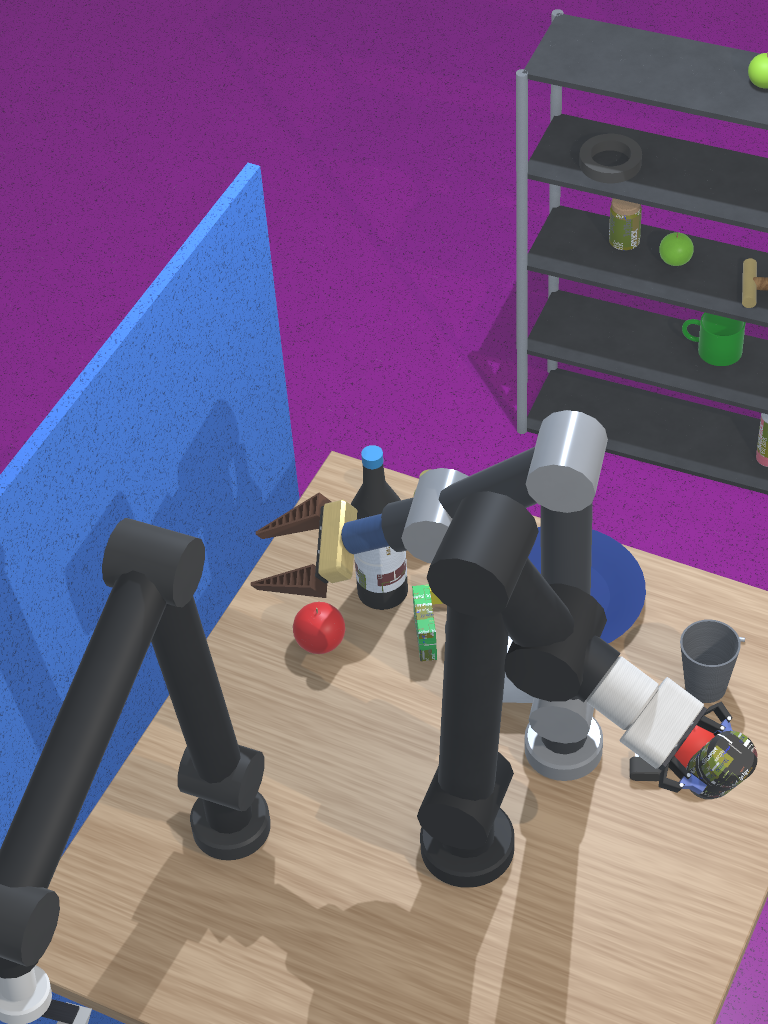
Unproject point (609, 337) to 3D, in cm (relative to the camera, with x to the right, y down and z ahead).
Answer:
(45.8, -35.5, 431.1)

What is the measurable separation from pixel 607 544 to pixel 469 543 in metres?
0.88

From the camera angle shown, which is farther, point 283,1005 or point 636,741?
point 283,1005

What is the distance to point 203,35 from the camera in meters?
5.46

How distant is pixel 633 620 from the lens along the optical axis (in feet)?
10.12

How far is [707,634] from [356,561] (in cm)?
51.8

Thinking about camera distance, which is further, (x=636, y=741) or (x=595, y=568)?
(x=595, y=568)

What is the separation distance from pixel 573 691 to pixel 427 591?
0.60m

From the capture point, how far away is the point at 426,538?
8.632 ft

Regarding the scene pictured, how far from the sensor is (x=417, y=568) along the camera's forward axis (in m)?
3.20

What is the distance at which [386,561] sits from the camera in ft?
10.07

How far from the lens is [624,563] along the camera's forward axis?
10.385ft

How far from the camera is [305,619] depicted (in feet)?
10.04

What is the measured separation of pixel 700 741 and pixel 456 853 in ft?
1.21

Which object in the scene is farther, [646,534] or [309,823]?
[646,534]

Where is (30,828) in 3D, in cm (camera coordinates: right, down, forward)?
(-37.6, 33.7, 225.8)

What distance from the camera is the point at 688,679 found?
9.795ft

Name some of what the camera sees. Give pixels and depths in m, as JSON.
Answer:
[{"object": "bottle", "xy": [381, 564], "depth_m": 3.074}, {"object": "plug", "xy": [642, 770], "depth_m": 2.915}]
